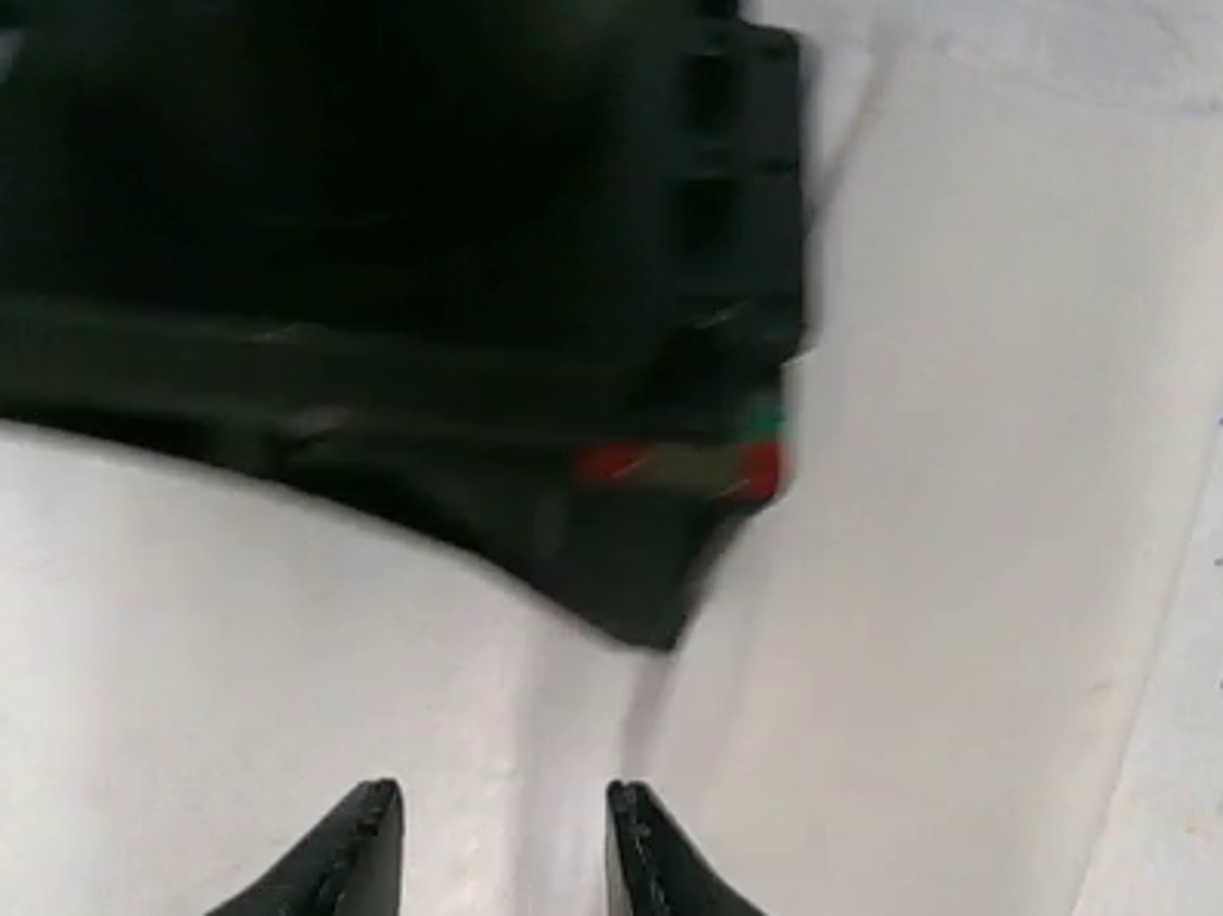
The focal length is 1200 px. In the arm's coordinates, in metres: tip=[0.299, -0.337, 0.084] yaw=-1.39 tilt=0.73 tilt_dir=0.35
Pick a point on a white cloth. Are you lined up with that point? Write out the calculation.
White cloth: pixel (1018, 468)
Where the gripper would land, going straight down: (580, 688)
Gap right in the image ≈ 0.075 m
Gap up in the image ≈ 0.040 m
Image right, in the arm's axes = (cos(yaw), sin(yaw)) = (cos(-1.39), sin(-1.39)) = (0.180, -0.984)
Image up, in the arm's axes = (-sin(yaw), cos(yaw)) = (0.984, 0.180)
Move = gap right × image right + gap up × image up = 0.075 × (0.180, -0.984) + 0.040 × (0.984, 0.180) = (0.053, -0.067) m
Target = tip + move = (0.299, -0.337) + (0.053, -0.067) = (0.352, -0.404) m
Length of the move = √(0.053² + (-0.067)²) = 0.085 m
Lined up (within 0.02 m)? 0.085 ≥ 0.02, so no
